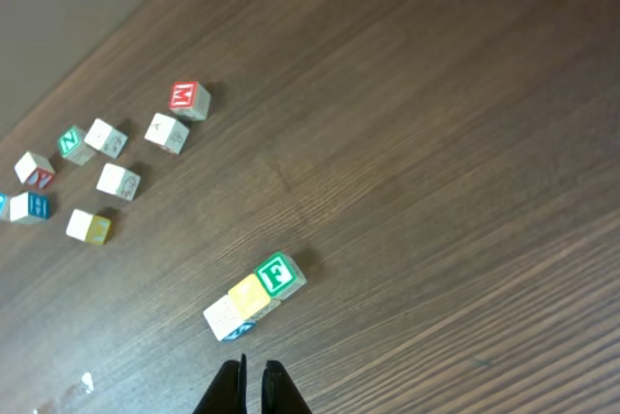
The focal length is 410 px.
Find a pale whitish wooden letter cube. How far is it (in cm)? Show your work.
Location: (168, 133)
Opposite edges: (151, 125), (185, 141)
Apparent size = √((185 − 151)² + (141 − 125)²) = 38 px
True size ≈ 4.0 cm
Distance = focal length × true size ÷ apparent size = 410 × 4.0 ÷ 38 = 43.2 cm
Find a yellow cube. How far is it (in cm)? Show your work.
Location: (252, 301)
Opposite edges: (240, 282), (264, 314)
Apparent size = √((264 − 240)² + (314 − 282)²) = 40 px
True size ≈ 3.5 cm
Distance = focal length × true size ÷ apparent size = 410 × 3.5 ÷ 40 = 35.9 cm
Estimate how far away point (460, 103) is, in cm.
34.7
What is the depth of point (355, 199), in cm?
36.5
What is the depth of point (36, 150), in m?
0.556
